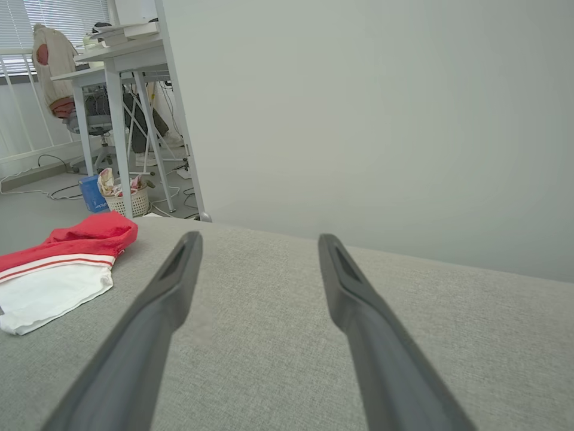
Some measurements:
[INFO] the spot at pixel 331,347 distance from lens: 27 cm
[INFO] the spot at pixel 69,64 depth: 198 cm
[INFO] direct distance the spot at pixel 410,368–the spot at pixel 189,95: 80 cm
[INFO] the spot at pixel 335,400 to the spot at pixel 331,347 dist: 5 cm
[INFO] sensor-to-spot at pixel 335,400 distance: 23 cm
